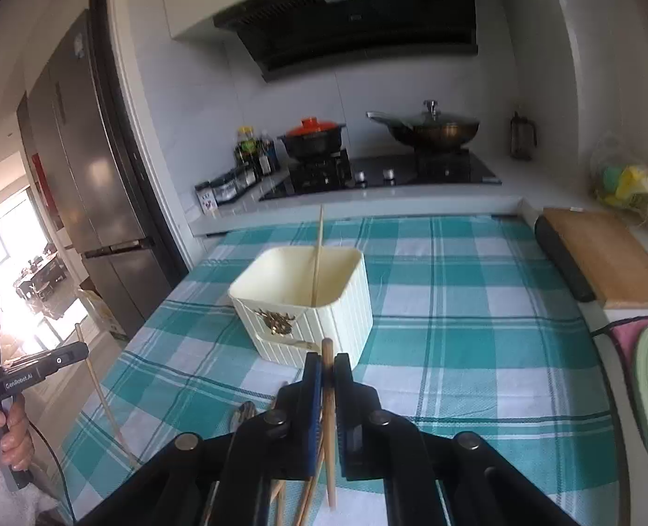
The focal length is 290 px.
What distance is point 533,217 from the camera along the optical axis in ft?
1.713

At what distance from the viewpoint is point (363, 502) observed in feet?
0.697

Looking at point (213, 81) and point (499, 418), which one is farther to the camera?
point (213, 81)

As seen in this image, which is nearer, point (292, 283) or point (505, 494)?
point (505, 494)

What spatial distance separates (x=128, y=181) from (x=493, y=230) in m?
1.117

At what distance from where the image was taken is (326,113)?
114.7 cm

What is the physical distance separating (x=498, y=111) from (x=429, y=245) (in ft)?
2.798

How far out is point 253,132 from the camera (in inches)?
48.50

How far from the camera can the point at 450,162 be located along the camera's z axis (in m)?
0.807

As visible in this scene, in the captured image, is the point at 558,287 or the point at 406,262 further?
the point at 406,262

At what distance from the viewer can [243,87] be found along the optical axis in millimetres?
1147

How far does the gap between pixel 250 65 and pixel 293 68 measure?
0.270 m

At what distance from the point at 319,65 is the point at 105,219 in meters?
1.093

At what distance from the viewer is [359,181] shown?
0.841m

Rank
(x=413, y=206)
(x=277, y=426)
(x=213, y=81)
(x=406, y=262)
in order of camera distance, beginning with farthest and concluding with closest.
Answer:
1. (x=213, y=81)
2. (x=413, y=206)
3. (x=406, y=262)
4. (x=277, y=426)

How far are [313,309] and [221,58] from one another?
1.323 m

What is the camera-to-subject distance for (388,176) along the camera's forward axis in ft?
2.640

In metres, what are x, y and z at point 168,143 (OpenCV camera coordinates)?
(-0.522, -0.413, 0.808)

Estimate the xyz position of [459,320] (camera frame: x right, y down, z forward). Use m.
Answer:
(0.206, 0.085, 0.395)

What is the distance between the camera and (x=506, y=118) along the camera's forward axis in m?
0.919

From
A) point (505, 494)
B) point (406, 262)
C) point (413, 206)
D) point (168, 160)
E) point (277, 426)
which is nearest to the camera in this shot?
point (505, 494)

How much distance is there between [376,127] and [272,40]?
1.888 ft

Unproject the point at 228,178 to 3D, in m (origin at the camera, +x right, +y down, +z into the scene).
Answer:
(-0.349, -0.314, 0.989)
